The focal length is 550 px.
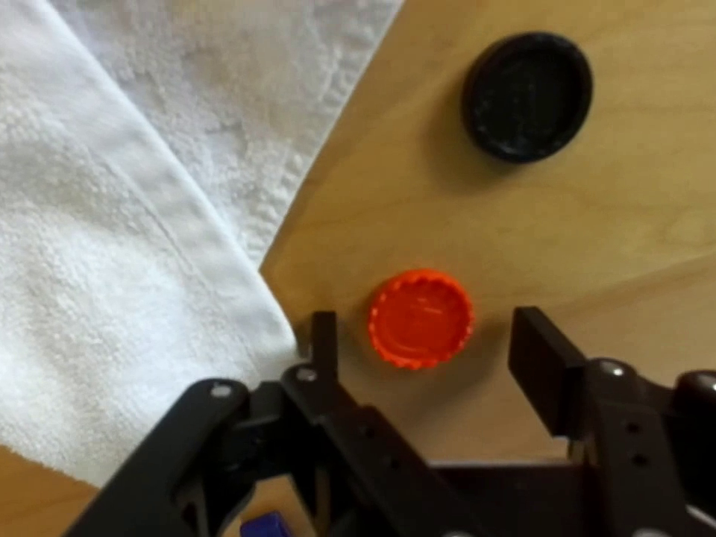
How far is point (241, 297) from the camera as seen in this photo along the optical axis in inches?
5.60

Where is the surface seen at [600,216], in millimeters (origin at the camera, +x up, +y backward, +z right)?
(15, -160, 69)

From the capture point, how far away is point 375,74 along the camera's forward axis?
13.6 cm

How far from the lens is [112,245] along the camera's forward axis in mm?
134

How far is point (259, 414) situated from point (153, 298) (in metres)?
0.046

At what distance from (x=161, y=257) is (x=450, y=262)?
0.081 m

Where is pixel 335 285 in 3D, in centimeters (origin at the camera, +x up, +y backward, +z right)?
(-0.5, -16.0, -0.7)

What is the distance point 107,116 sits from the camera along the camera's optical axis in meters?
0.118

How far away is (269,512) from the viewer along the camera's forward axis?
19.9 centimetres

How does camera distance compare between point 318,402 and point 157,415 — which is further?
point 157,415

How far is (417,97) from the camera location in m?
0.139

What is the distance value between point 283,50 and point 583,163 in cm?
8.7

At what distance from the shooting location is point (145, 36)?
0.120 m

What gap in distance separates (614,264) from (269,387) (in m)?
0.110

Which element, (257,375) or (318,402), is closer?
(318,402)

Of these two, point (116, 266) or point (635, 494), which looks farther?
point (116, 266)

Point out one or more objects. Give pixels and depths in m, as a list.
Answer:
- white cloth (74, 187): 0.124 m
- orange disc (421, 320): 0.163 m
- black disc (528, 98): 0.136 m

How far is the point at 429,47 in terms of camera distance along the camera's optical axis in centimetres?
13.4
